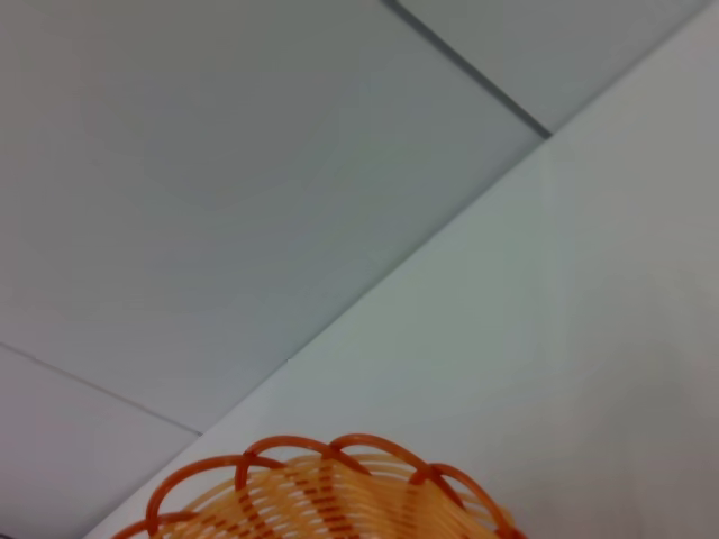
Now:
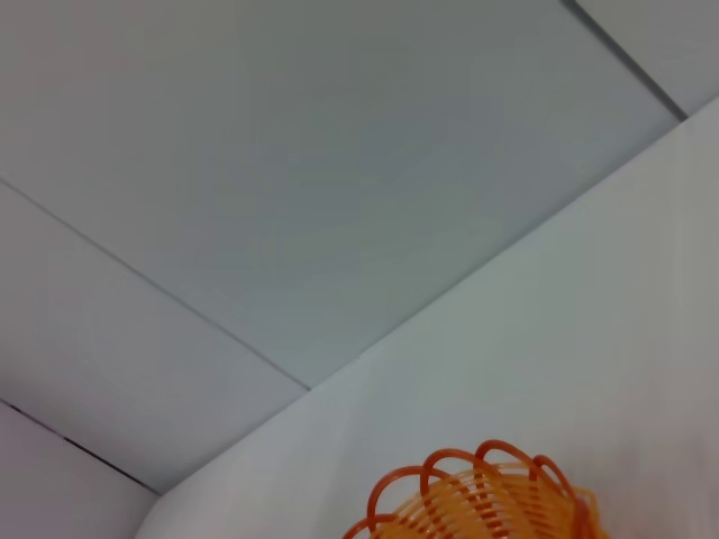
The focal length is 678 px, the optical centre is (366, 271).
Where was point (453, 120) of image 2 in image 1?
[315, 153]
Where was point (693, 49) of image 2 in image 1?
[551, 67]
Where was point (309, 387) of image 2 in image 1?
[201, 432]
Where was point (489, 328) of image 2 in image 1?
[378, 368]
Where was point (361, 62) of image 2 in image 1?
[205, 99]
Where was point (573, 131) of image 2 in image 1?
[440, 156]
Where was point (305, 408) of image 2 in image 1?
[199, 455]
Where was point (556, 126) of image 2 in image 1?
[423, 152]
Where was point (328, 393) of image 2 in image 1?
[222, 438]
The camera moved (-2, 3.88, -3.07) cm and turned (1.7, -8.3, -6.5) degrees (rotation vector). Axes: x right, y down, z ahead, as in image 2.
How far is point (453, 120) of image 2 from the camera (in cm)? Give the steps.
Match in image 1: (315, 153)
Lens distortion: small
Without the rotation = (315, 153) rotated by (-1.7, 8.3, 6.5) degrees = (426, 174)
Parallax in y = 174 - 120 = 54 px
Pixels from centre = 174 - 271 = -97 px
Depth = (focal length * move down - pixels from centre * move ahead) / parallax = (678 * 3.88 - (-97) * (-3.07)) / 54 = (2630.64 - 297.79) / 54 = 2332.85 / 54 = 43.2 cm
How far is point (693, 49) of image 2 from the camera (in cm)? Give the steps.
Match in image 1: (551, 67)
Lens distortion: small
Without the rotation = (551, 67) rotated by (-1.7, 8.3, 6.5) degrees = (682, 107)
Parallax in y = 107 - 49 = 58 px
Pixels from centre = 107 - 271 = -164 px
Depth = (focal length * move down - pixels from centre * move ahead) / parallax = (678 * 3.88 - (-164) * (-3.07)) / 58 = (2630.64 - 503.48) / 58 = 2127.16 / 58 = 36.7 cm
